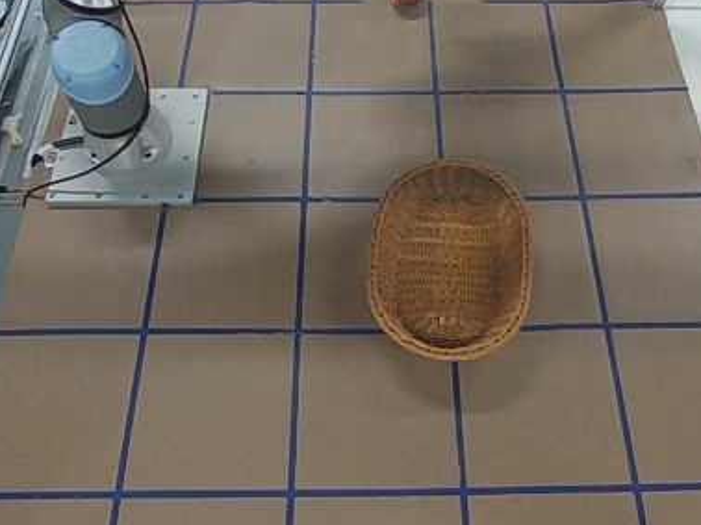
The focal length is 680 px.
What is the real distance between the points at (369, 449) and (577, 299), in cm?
40.1
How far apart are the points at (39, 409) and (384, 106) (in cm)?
76.2
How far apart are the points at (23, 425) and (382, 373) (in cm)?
52.8
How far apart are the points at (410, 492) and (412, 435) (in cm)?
7.8
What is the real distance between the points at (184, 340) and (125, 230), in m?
0.231
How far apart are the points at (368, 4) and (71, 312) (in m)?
0.829
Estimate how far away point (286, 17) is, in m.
1.398
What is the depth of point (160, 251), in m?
1.136
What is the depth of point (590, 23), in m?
1.388
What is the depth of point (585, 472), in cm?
95.3
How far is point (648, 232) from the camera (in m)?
1.145
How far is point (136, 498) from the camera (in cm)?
94.6
